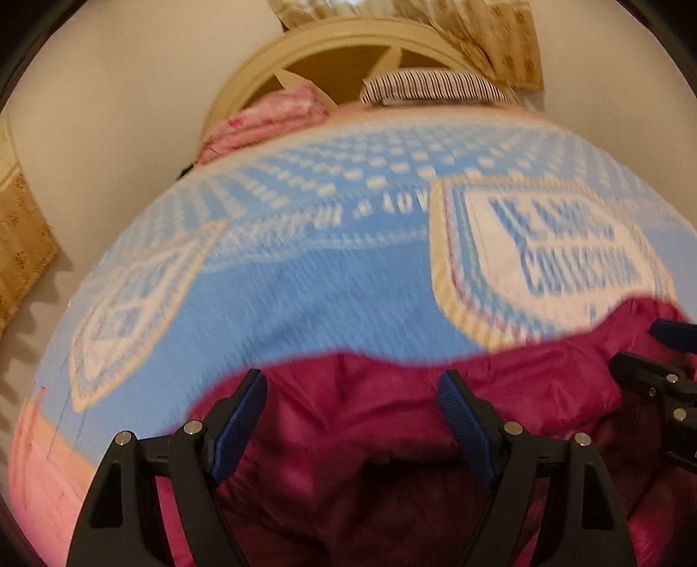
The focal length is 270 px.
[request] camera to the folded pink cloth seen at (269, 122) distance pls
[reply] 0.837 metres
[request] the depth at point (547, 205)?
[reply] 0.249 metres
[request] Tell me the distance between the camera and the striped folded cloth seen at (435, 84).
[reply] 0.790 metres
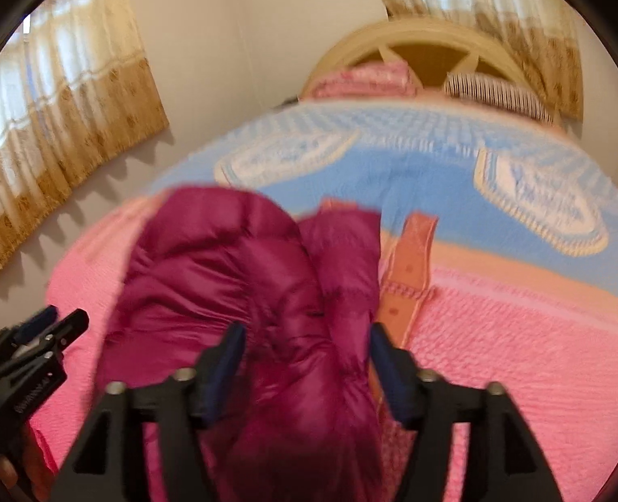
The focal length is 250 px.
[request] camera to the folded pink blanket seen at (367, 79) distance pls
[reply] 1.042 metres
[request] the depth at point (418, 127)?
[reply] 0.578 metres
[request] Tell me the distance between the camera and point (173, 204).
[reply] 0.180 metres
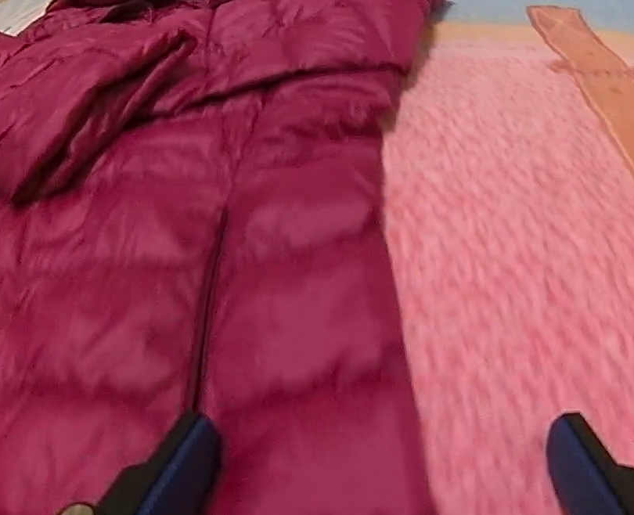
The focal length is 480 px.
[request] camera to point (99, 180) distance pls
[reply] 0.181 metres
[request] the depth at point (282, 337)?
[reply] 0.121 metres
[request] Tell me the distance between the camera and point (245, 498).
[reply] 0.095 metres
